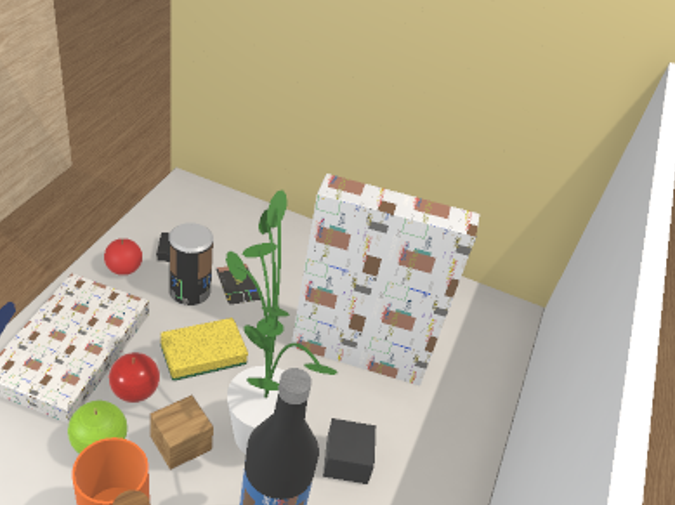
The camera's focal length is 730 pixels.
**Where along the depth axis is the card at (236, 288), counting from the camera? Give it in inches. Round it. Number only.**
46

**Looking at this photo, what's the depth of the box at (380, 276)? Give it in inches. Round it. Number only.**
38

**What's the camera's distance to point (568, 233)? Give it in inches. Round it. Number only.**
46

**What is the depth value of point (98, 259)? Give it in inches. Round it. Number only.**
46

